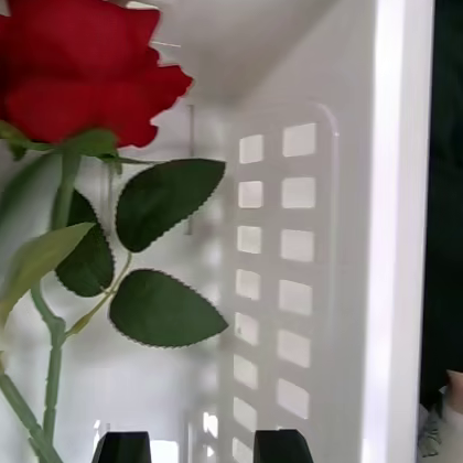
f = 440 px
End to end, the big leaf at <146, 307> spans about 0.047 m.
